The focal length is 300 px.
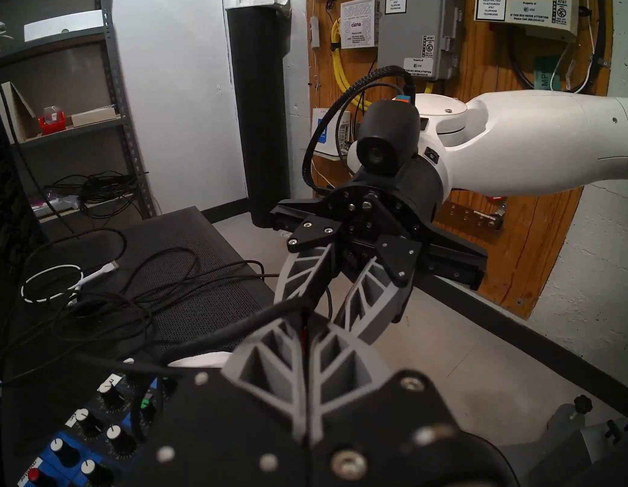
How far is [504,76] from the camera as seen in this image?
0.752 meters

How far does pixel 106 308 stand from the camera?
337mm

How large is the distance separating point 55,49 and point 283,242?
4.880ft

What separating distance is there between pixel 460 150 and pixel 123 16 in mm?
1719

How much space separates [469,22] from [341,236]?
95.8 cm

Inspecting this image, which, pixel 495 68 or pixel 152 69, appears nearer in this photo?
pixel 495 68

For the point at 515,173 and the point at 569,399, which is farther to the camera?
the point at 569,399

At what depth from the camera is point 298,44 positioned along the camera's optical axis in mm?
1382

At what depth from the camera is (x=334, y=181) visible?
1.530m

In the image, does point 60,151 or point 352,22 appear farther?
point 60,151

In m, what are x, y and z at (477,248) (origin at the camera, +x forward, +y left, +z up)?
(0.170, -0.097, -0.003)

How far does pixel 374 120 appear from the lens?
0.556 feet

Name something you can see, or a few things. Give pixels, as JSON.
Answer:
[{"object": "white coiled cable", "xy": [47, 286]}]

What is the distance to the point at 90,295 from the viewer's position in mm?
355

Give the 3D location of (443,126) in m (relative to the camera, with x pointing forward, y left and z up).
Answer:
(0.253, -0.116, 0.103)

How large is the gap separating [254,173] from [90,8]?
118.0 cm

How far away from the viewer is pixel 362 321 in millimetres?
146

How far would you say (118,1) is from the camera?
3.653 feet
